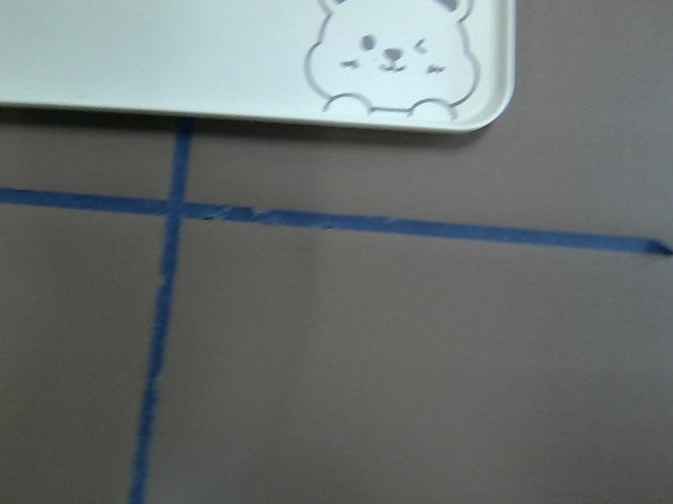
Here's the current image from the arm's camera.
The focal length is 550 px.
Operator: Not the pixel distance, the real one: how far is pixel (177, 65) from pixel (133, 292)?
[1] 14.7 centimeters
[2] 9.0 centimeters
[3] 5.6 centimeters
[4] 23.8 centimeters
Robot: 1
Operator: From the camera, how far is pixel (421, 381)?
[1] 33.8 centimeters
[2] 48.1 centimeters
[3] 68.3 centimeters
[4] 23.8 centimeters
Robot: 1
Operator: What's the camera's distance to pixel (177, 209)?
[1] 146.7 centimeters
[2] 70.8 centimeters
[3] 16.5 centimeters
[4] 34.1 centimeters
Robot: 4
Operator: From where this photo was taken, how far away is pixel (422, 14)?
[1] 36.8 centimeters
[2] 23.7 centimeters
Robot: 1
Operator: Tell which is farther away: pixel (59, 479) or pixel (634, 123).
[1] pixel (59, 479)
[2] pixel (634, 123)
Robot: 2
Operator: What distance is pixel (177, 65) from the camera at?
[1] 10.0 centimeters
[2] 35.2 centimeters
[3] 66.1 centimeters
[4] 18.7 centimeters
Robot: 2
